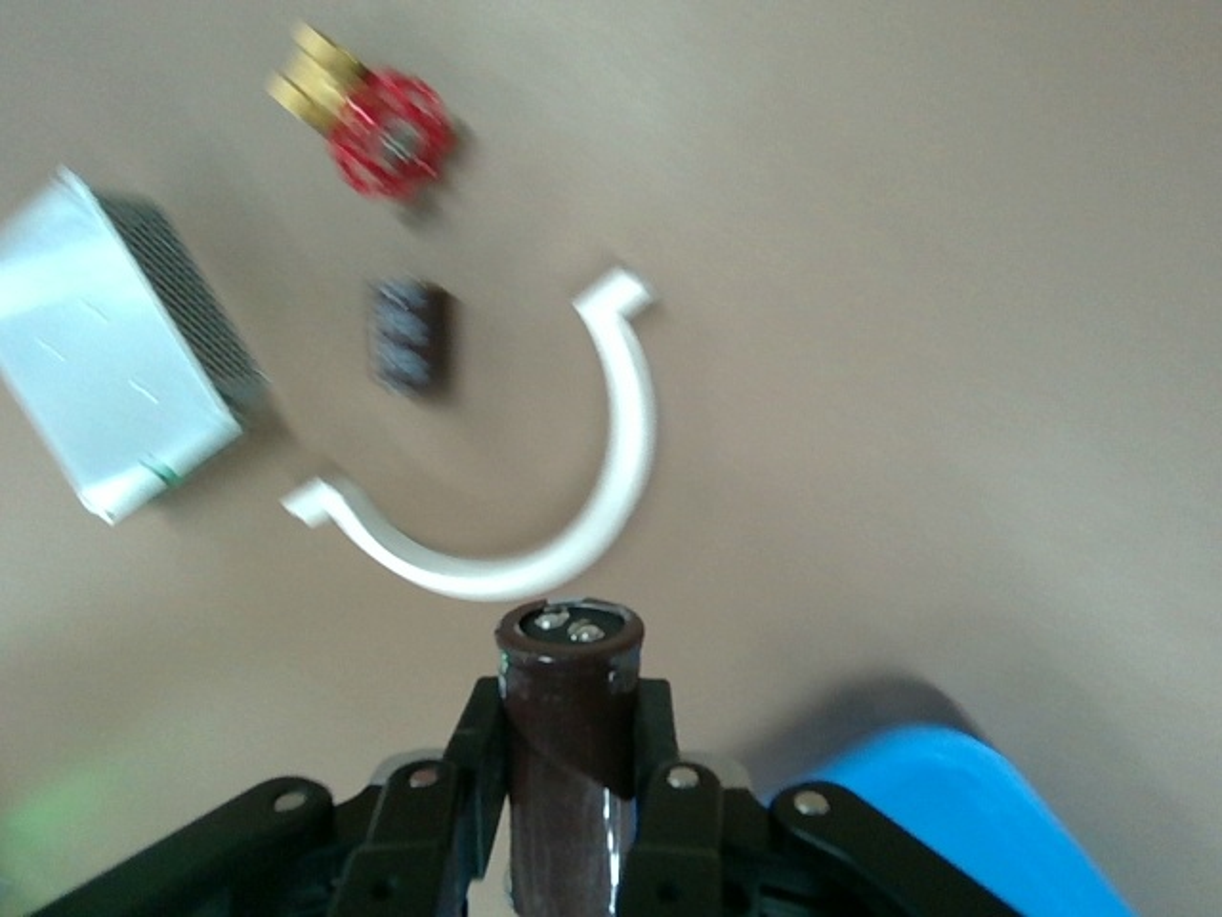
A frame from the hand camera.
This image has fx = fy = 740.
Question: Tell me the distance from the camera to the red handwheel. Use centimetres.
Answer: 29.2 centimetres

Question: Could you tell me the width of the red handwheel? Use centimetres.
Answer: 4.8 centimetres

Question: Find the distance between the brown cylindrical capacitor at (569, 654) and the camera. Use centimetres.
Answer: 14.4 centimetres

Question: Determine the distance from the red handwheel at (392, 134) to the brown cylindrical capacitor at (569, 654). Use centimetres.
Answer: 23.8 centimetres

